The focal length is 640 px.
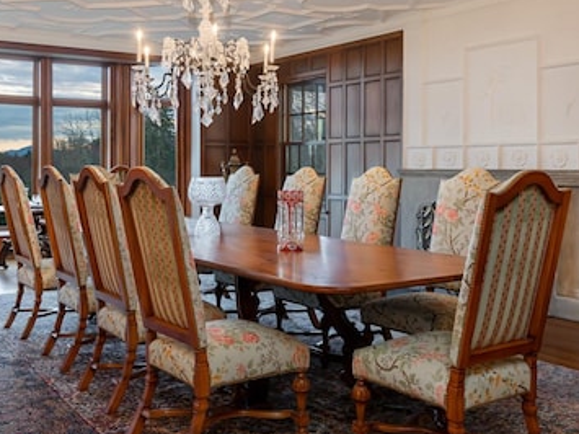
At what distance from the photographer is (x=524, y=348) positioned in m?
2.37

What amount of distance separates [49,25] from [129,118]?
1.89 metres

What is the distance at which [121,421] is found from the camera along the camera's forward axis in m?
2.87

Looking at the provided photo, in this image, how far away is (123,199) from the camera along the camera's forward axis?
253 cm

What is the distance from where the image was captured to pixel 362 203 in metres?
4.10

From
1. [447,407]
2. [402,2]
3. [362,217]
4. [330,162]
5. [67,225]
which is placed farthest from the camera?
[330,162]

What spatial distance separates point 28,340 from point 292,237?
2.04 metres

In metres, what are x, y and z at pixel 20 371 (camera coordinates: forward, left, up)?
(3.56, 1.50, -0.85)

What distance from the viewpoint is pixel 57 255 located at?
379 cm

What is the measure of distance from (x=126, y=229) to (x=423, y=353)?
125 centimetres

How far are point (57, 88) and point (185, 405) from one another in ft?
20.0

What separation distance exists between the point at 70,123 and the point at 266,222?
285 centimetres

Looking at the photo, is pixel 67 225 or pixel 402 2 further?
pixel 402 2

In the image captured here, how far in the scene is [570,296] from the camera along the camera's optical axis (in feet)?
16.6

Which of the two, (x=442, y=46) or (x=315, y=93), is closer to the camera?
(x=442, y=46)

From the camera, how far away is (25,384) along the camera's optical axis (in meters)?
3.35

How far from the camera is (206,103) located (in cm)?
424

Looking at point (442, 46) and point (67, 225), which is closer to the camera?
point (67, 225)

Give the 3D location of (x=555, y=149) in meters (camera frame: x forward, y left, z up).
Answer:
(5.06, -2.10, 0.54)

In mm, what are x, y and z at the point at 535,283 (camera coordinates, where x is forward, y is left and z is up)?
(2351, -892, -236)

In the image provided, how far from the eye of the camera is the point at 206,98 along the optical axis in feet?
13.9

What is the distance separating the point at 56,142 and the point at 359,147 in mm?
3882

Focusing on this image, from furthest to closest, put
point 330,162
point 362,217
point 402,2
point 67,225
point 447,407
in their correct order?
point 330,162 → point 402,2 → point 362,217 → point 67,225 → point 447,407
